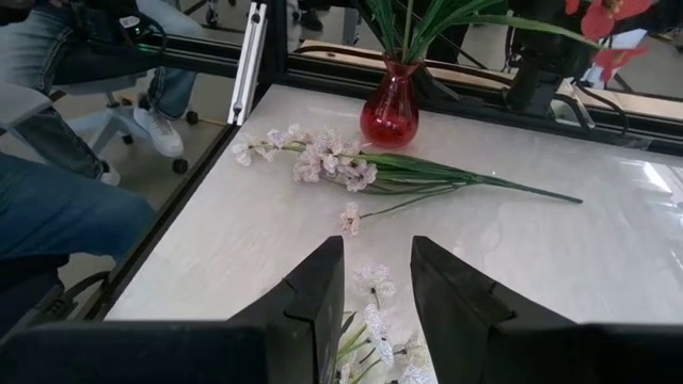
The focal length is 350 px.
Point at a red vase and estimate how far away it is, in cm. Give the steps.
Pixel: (390, 112)
Edge pixels: (370, 98), (418, 109)
Span in the image = sqrt((418 - 370)**2 + (109 - 98)**2) = 49 px
Real span ~ 5.5 cm
Distance from the camera = focal length * real span / span in the image = 350 * 5.5 / 49 = 39.3 cm
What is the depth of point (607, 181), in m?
0.401
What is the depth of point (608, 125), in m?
0.469
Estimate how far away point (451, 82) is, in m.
0.509
